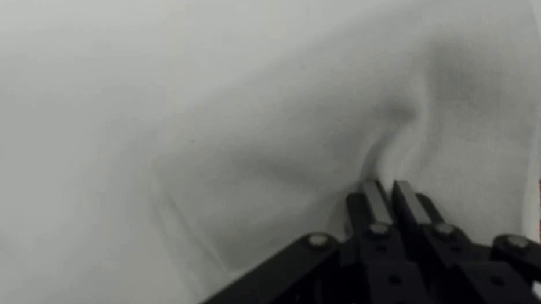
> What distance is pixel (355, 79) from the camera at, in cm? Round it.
~17 centimetres
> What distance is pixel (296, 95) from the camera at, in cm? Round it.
~17 centimetres
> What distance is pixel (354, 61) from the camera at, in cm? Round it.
~17 centimetres
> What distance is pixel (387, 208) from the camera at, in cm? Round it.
~15 centimetres
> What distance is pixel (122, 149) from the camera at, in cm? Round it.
~19 centimetres
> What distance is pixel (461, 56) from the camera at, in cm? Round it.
~16 centimetres
